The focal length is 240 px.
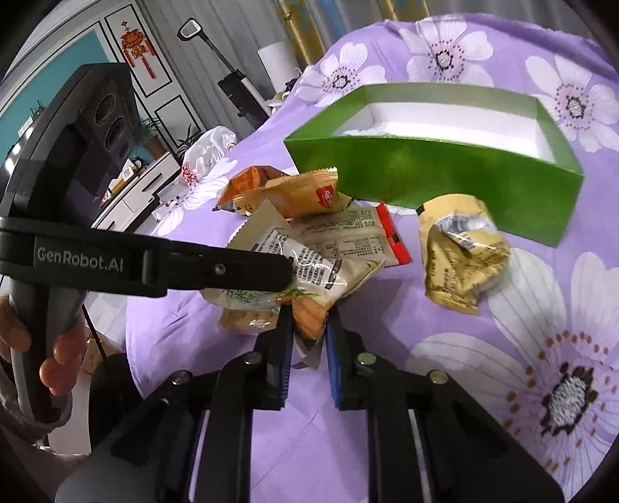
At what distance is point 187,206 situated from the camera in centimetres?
37.2

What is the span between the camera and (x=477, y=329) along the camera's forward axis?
113 mm

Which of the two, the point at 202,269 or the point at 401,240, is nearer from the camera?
the point at 202,269

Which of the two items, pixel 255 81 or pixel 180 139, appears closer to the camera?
pixel 255 81

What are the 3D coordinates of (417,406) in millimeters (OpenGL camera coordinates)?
(36, -51, -61)

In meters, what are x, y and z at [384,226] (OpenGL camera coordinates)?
(0.060, 0.021, -0.187)

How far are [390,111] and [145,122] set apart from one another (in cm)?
225.5

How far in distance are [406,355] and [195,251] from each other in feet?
0.404

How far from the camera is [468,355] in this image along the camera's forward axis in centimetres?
10.5

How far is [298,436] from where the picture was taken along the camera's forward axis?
0.107 m

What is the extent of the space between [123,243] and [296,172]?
0.918 ft

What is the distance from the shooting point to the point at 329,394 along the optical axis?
0.395ft

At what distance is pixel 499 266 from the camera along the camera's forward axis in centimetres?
9.5

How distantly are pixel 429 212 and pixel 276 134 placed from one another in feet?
1.326

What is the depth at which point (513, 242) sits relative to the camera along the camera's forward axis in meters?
0.135

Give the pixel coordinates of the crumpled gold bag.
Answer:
[460,247]

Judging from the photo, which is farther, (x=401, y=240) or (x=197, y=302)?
(x=197, y=302)

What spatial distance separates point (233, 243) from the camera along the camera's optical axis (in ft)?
0.431
